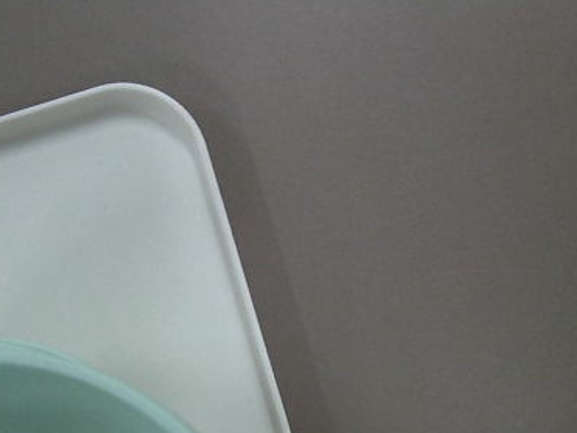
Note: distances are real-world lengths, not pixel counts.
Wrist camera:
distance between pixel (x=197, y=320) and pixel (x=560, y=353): 147mm.
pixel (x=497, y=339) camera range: 292mm.
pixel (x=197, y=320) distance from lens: 288mm.
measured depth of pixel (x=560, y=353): 293mm.
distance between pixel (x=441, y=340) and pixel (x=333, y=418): 54mm.
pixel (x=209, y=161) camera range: 286mm.
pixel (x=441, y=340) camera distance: 292mm.
